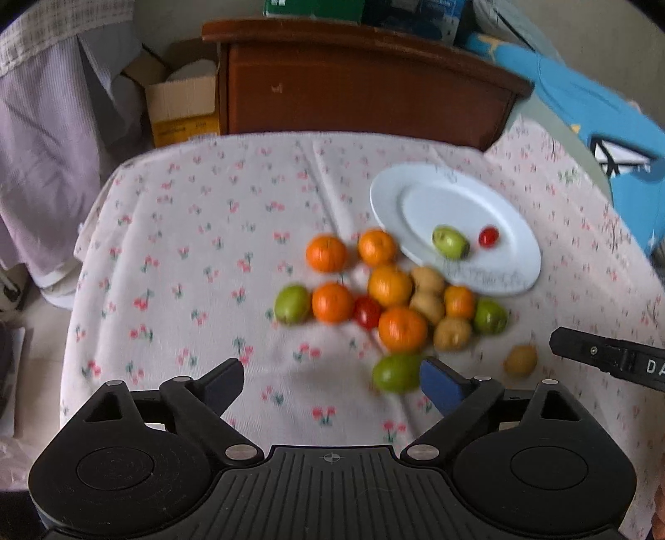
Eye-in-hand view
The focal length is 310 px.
<question>Which one's further back, the point at (450, 278) or the red tomato at (367, 312)?</question>
<answer>the point at (450, 278)</answer>
<question>In this photo, does the small tomato at (487, 237) lie less than 12 centimetres from the point the shot was taken from?</question>
<answer>no</answer>
<question>Distance of the cloth at (187, 249) from the lens?</question>
<answer>23.8 centimetres</answer>
<question>Along the viewing direction, how far away is the green fruit at (450, 242)?</question>
<answer>25.4 centimetres</answer>
